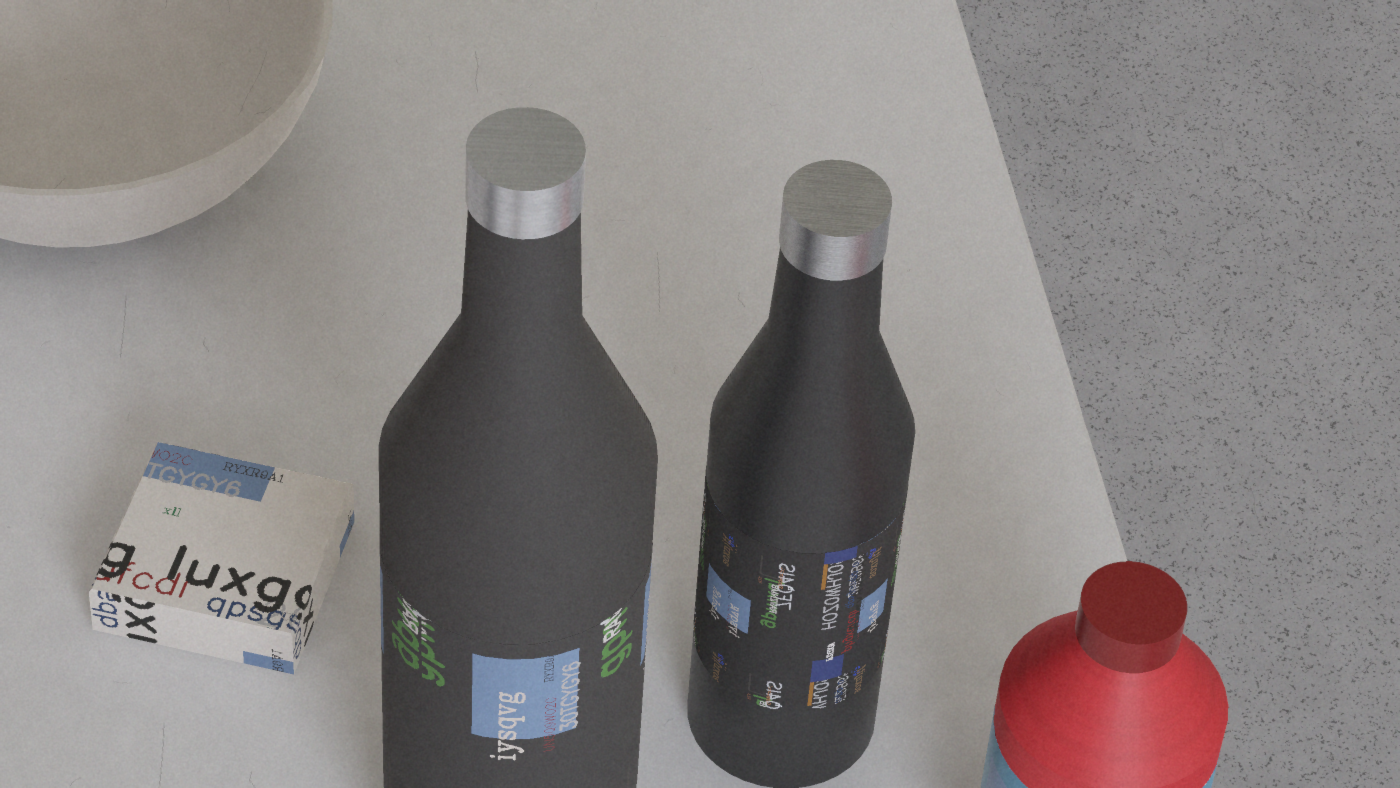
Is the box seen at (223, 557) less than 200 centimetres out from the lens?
yep

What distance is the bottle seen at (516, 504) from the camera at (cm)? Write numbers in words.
one hundred two centimetres

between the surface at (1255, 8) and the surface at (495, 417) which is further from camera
the surface at (1255, 8)

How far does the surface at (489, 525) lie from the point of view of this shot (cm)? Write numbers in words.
one hundred two centimetres

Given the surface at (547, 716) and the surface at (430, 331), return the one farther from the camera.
the surface at (430, 331)

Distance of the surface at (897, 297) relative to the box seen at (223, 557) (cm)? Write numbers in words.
twenty-seven centimetres

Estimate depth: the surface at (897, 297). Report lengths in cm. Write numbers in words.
one hundred thirty-five centimetres

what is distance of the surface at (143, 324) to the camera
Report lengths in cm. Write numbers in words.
one hundred thirty-three centimetres

